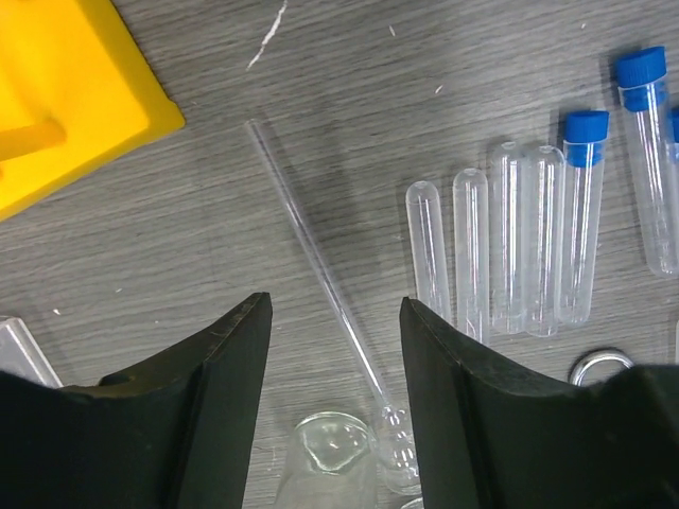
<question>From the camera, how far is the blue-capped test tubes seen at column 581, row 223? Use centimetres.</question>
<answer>15.7cm</answer>
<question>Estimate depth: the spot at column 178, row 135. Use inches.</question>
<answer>6.2in</answer>
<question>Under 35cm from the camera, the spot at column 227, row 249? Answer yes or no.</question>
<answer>yes</answer>
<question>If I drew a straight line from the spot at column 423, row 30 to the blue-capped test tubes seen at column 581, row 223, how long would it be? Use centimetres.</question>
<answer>9.1cm</answer>
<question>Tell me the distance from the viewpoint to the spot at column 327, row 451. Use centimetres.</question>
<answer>22.3cm</answer>
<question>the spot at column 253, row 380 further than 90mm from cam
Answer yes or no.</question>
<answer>yes</answer>
